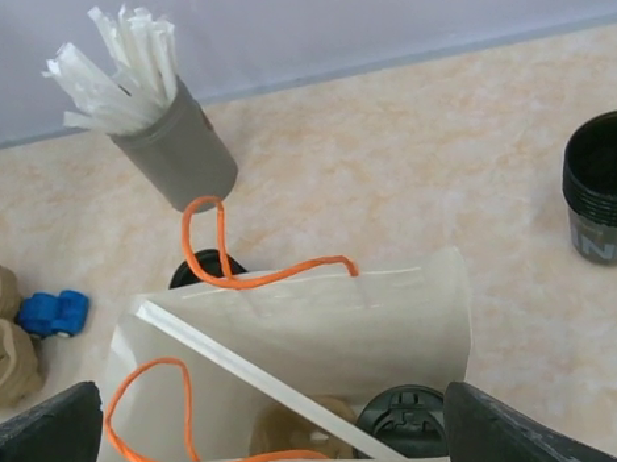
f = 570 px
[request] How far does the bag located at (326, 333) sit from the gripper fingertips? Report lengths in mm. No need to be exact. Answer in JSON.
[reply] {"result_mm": 254}
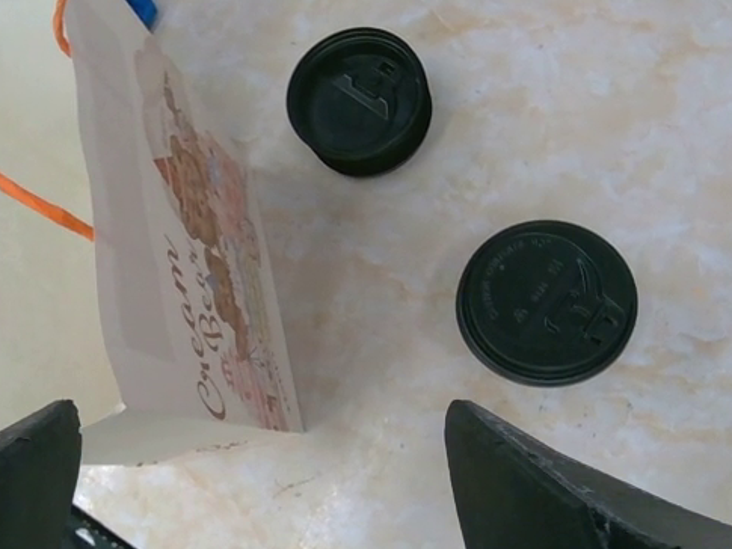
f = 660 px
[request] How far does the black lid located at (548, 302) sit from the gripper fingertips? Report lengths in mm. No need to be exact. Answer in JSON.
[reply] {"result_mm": 237}
